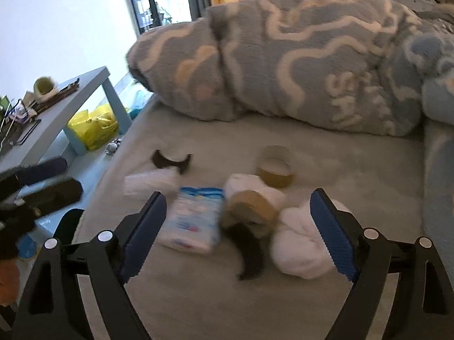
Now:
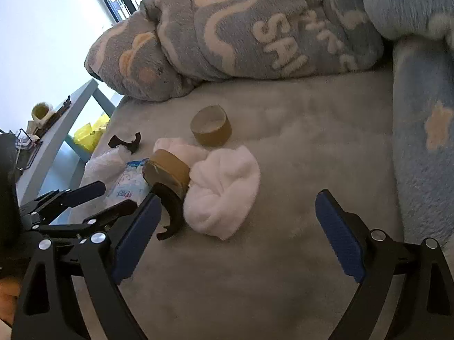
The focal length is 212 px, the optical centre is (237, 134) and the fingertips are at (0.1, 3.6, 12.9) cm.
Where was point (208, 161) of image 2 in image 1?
[304, 210]
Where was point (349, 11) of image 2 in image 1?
[405, 86]
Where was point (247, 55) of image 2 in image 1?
[314, 103]
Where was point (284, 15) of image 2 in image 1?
[352, 74]
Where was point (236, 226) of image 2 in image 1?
[329, 268]
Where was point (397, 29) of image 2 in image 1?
[447, 121]
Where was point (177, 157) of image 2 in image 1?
[269, 201]
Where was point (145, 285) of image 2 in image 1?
[221, 324]
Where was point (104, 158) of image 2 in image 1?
[152, 178]
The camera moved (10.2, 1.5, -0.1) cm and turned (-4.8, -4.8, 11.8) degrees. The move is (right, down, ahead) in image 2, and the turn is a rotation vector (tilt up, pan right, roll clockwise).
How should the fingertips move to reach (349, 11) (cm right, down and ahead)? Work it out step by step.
Match in image 1: (405, 86)
Lens distortion: too large to triangulate
Estimated depth ≈ 20.3 cm
Right of the camera ≈ 13.9 cm
Down from the camera ≈ -15.3 cm
From the fingertips = (right, down, depth) - fingertips = (13.9, -15.3, 20.3) - (0.1, 3.6, 12.9) = (13.8, -18.9, 7.4) cm
Is that point where the fingertips would close? no
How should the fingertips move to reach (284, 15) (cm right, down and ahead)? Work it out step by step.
Match in image 1: (352, 74)
Lens distortion: too large to triangulate
Estimated depth ≈ 24.1 cm
Right of the camera ≈ 6.1 cm
Down from the camera ≈ -15.6 cm
From the fingertips = (right, down, depth) - fingertips = (6.1, -15.6, 24.1) - (0.1, 3.6, 12.9) = (6.0, -19.2, 11.2) cm
Is that point where the fingertips would close? no
